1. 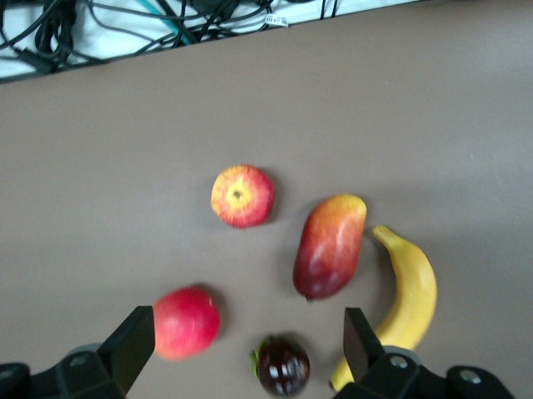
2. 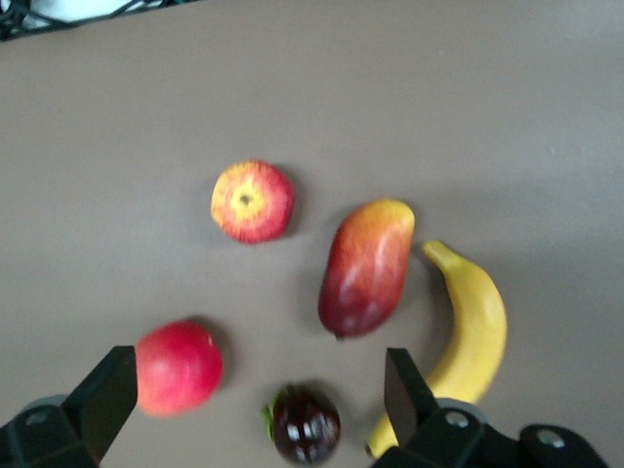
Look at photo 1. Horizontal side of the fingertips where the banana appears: right
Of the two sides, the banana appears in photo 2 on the right.
